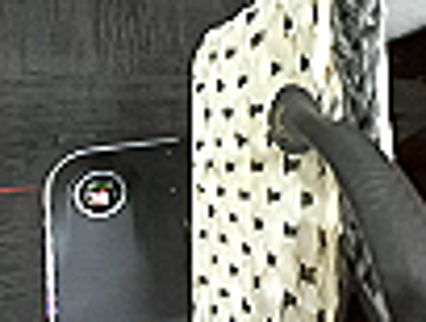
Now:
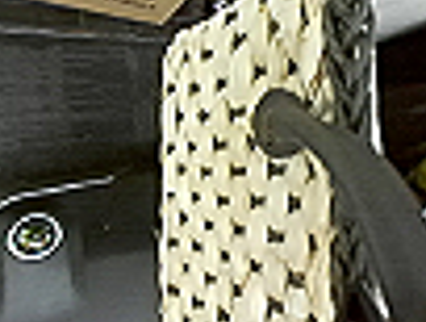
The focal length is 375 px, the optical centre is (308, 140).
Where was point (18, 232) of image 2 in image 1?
[85, 187]
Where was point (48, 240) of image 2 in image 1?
[114, 198]
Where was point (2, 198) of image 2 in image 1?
[68, 152]
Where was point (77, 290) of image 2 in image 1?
[139, 252]
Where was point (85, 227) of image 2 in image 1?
[151, 188]
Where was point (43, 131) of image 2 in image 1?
[115, 84]
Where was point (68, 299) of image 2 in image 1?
[131, 261]
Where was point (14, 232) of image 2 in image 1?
[81, 186]
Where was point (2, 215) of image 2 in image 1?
[70, 168]
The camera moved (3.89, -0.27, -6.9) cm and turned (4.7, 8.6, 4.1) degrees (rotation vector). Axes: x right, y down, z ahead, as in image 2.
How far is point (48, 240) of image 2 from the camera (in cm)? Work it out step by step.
Same point in image 1: (114, 198)
Lens distortion: small
With the camera's turn undone = (114, 198) rotated by (-4.7, -8.6, -4.1) degrees = (38, 255)
Disparity in y = 255 - 240 = 15 px
Pixels from centre = 255 - 140 = 115 px
Depth = (focal length * move down - pixels from centre * move ahead) / disparity = (375 * (-0.27) - 115 * (-6.9)) / 15 = (-101.25 - (-793.5)) / 15 = 692.25 / 15 = 46.1 cm
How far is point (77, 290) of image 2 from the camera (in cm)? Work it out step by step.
Same point in image 1: (139, 252)
Lens distortion: small
With the camera's turn undone = (139, 252) rotated by (-4.7, -8.6, -4.1) degrees = (70, 313)
Disparity in y = 313 - 290 = 23 px
Pixels from centre = 313 - 140 = 173 px
Depth = (focal length * move down - pixels from centre * move ahead) / disparity = (375 * (-0.27) - 173 * (-6.9)) / 23 = (-101.25 - (-1193.7)) / 23 = 1092.45 / 23 = 47.5 cm
